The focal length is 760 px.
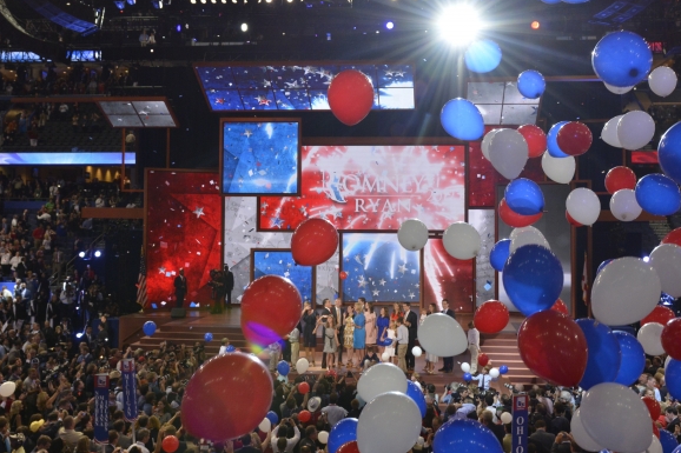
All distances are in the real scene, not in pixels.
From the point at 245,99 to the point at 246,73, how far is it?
3.50 ft

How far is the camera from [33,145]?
76.3 feet

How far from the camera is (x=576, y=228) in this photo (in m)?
16.6

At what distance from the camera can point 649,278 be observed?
391 centimetres

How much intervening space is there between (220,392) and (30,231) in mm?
18772

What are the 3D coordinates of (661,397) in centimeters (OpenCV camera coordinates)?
(359, 190, 847)

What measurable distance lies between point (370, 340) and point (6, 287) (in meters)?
8.79

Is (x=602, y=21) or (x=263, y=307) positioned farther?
(x=602, y=21)

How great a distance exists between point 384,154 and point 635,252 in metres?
6.90

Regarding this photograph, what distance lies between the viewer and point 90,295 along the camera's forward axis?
16348 mm

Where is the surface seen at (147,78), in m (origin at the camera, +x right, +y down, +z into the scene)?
(-4.41, -3.42, 17.45)

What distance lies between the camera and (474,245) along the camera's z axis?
16.8 ft

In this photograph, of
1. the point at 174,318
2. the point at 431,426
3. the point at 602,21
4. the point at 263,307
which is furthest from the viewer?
the point at 174,318

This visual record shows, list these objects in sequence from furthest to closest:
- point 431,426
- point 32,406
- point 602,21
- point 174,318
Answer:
point 174,318 > point 602,21 > point 32,406 > point 431,426

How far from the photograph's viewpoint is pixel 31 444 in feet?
23.5

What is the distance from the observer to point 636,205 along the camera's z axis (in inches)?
202

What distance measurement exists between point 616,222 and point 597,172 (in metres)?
1.23

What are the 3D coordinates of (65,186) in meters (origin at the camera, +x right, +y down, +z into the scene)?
(-8.19, -1.22, 22.97)

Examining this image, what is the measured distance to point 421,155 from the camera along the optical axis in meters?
16.9

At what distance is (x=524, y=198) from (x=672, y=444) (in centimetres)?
172

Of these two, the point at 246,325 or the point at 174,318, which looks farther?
the point at 174,318

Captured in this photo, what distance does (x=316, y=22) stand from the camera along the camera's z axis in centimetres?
1463

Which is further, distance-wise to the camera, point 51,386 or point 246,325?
point 51,386
